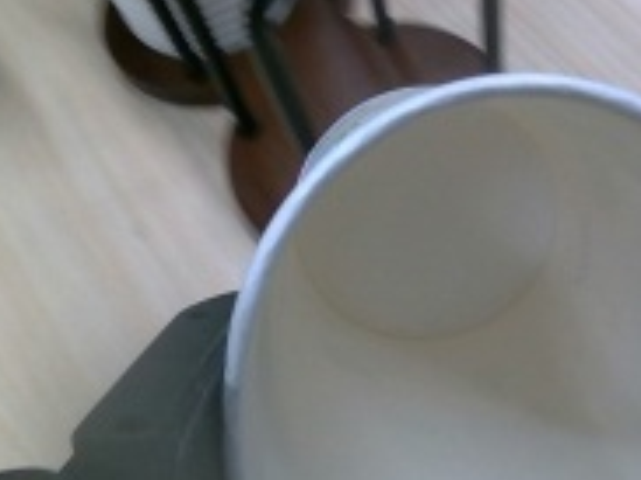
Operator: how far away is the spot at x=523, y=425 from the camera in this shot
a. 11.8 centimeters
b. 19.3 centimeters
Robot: a
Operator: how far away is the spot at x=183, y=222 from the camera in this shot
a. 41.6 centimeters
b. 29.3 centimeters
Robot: b
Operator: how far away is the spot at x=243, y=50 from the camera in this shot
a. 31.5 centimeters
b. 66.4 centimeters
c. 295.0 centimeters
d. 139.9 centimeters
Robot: a
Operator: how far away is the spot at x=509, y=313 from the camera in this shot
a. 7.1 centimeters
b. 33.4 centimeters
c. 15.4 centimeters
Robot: c
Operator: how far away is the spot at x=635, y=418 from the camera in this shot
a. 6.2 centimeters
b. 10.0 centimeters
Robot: b
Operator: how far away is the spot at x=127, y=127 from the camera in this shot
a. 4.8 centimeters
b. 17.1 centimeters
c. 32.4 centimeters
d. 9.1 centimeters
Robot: c
